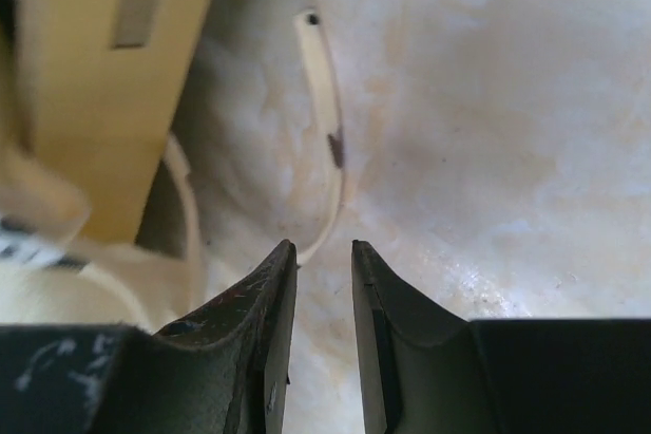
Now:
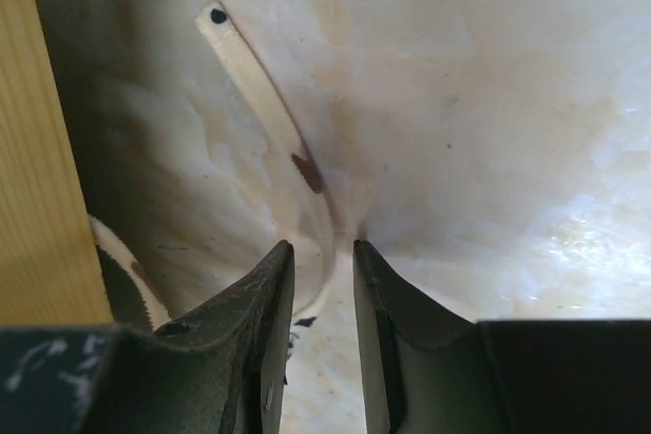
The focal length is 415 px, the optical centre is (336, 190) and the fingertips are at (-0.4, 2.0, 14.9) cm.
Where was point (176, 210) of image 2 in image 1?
[209, 150]
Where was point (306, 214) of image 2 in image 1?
[321, 183]
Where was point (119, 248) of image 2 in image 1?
[180, 162]
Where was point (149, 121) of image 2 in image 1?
[220, 74]
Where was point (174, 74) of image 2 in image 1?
[258, 47]
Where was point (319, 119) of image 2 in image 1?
[358, 114]
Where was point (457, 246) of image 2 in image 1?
[426, 236]
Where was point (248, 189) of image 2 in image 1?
[280, 151]
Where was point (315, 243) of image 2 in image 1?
[319, 209]
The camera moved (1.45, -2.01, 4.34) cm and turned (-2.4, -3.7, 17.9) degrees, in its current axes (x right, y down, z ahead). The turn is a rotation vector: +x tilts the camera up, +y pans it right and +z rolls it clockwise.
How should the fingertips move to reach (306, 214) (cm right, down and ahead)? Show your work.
Same point in image 1: (321, 183)
Lens distortion: small
Corrected for the turn = (321, 183) rotated by (2.4, 3.7, -17.9) degrees = (343, 167)
Disparity in y = 167 - 214 = -47 px
Pixels from centre = 167 - 190 = -23 px
Depth = (focal length · move down - pixels from centre · move ahead) / disparity = (415 · (-2.01) - (-23) · 4.34) / (-47) = (-834.15 - (-99.82)) / (-47) = -734.33 / (-47) = 15.6 cm
Right of the camera = (x - centre x) · depth / focal length = (306 - 336) · 15.6 / 415 = -1.1 cm
Down from the camera = (y - centre y) · depth / focal length = (214 - 190) · 15.6 / 415 = 0.9 cm
From the fingertips = (right, down, depth) - fingertips = (-1.1, 0.9, 15.6) - (-0.4, 2.0, 14.9) = (-0.7, -1.1, 0.7) cm
Between the fingers? maybe
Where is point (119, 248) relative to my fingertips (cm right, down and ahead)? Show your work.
Same point in image 1: (180, 162)
Lens distortion: small
Corrected for the turn = (180, 162) rotated by (2.4, 3.7, -17.9) degrees = (206, 190)
Disparity in x = 206 - 119 = 87 px
Pixels from centre = 206 - 336 = -130 px
Depth = (focal length · move right - pixels from centre · move ahead) / disparity = (415 · 1.45 - (-130) · 4.34) / 87 = (601.75 - (-564.2)) / 87 = 1165.95 / 87 = 13.4 cm
Right of the camera = (x - centre x) · depth / focal length = (119 - 336) · 13.4 / 415 = -7.0 cm
Down from the camera = (y - centre y) · depth / focal length = (248 - 190) · 13.4 / 415 = 1.9 cm
From the fingertips = (right, down, depth) - fingertips = (-7.0, 1.9, 13.4) - (-0.4, 2.0, 14.9) = (-6.6, -0.1, -1.5) cm
Between the fingers? no
